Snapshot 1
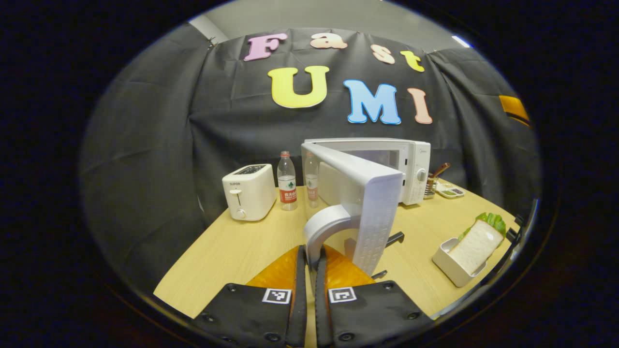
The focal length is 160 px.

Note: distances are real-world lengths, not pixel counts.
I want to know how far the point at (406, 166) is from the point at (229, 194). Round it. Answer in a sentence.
The straight-line distance between the point at (406, 166) and the point at (229, 194) is 0.61 meters.

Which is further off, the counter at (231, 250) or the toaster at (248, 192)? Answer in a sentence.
Between the counter at (231, 250) and the toaster at (248, 192), the greater distance from the camera belongs to the toaster.

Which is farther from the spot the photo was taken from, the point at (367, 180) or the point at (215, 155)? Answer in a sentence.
Given the point at (367, 180) and the point at (215, 155), the farther one from the lens is the point at (215, 155).

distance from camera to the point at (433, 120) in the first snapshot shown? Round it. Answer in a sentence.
Relative to the camera, the point at (433, 120) in the first snapshot shown sits at a depth of 0.80 meters.

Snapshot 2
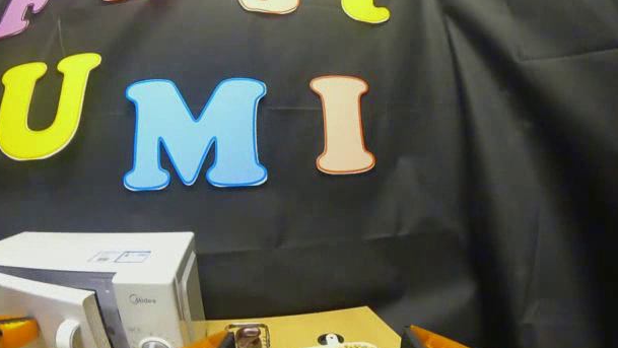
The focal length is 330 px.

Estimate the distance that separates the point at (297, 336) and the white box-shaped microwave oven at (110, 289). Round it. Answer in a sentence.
The distance from the point at (297, 336) to the white box-shaped microwave oven at (110, 289) is 0.43 meters.

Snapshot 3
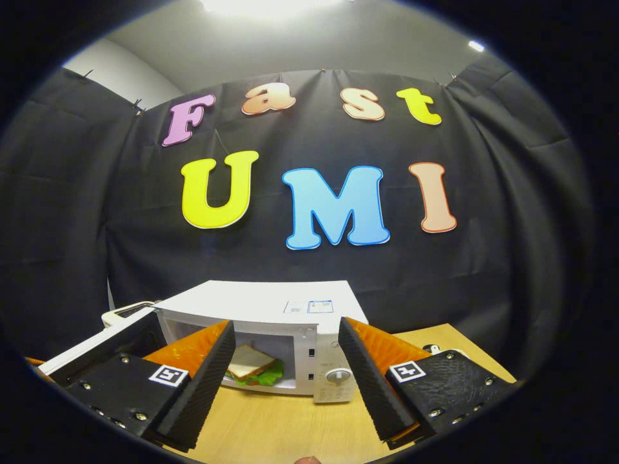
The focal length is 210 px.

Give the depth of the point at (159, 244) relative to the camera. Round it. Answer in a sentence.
The camera sees the point at (159, 244) at a depth of 0.66 meters.

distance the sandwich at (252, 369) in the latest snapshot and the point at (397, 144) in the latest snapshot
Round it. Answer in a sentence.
The segment joining the sandwich at (252, 369) in the latest snapshot and the point at (397, 144) in the latest snapshot has a length of 0.90 meters.

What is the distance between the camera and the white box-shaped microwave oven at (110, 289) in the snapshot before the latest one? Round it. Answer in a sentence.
The white box-shaped microwave oven at (110, 289) in the snapshot before the latest one sits 0.34 meters from the camera.

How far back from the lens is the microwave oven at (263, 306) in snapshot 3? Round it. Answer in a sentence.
The microwave oven at (263, 306) in snapshot 3 lies at roughly 0.35 meters from the camera.

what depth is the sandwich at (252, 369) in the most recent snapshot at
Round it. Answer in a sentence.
The z-distance from the camera to the sandwich at (252, 369) in the most recent snapshot is 0.32 meters.

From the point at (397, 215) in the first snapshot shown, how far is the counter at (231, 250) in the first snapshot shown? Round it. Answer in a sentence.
The Euclidean distance from the point at (397, 215) in the first snapshot shown to the counter at (231, 250) in the first snapshot shown measures 0.53 meters.

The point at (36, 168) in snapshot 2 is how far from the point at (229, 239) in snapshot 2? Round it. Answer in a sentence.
In the real scene, the point at (229, 239) in snapshot 2 and the point at (36, 168) in snapshot 2 are separated by 0.55 meters, point to point.

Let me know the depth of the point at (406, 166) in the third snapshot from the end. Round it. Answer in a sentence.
From where the picture was taken, the point at (406, 166) in the third snapshot from the end is about 0.46 meters away.

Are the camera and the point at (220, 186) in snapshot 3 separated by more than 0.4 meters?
Yes

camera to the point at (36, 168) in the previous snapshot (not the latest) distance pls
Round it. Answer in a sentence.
From the lens, the point at (36, 168) in the previous snapshot (not the latest) is about 0.61 meters away.

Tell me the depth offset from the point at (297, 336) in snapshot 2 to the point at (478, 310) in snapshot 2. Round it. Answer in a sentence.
Relative to the camera, the point at (478, 310) in snapshot 2 is deeper than the point at (297, 336) in snapshot 2 by 0.14 meters.

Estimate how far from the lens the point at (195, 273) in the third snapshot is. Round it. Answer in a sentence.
The camera sees the point at (195, 273) in the third snapshot at a depth of 0.66 meters.

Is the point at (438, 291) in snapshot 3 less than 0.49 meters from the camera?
No

